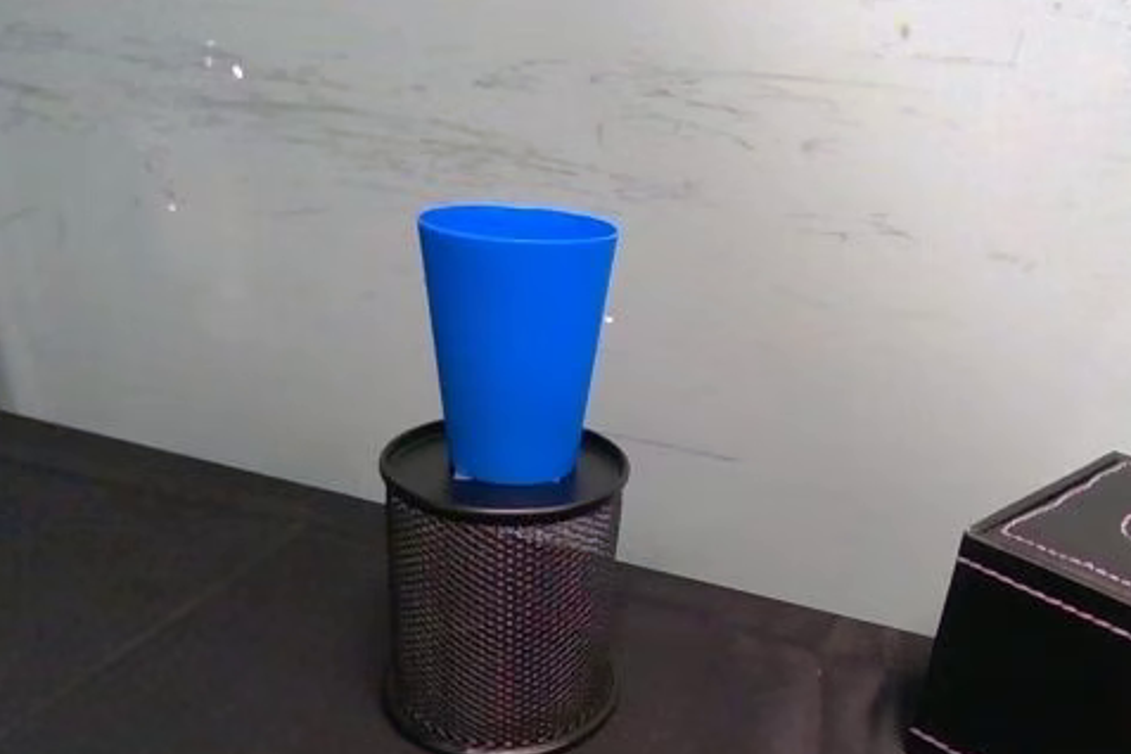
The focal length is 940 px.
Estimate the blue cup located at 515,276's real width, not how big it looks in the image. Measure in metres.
0.048
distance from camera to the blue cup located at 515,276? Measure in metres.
0.260
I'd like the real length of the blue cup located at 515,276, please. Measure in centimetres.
9.3
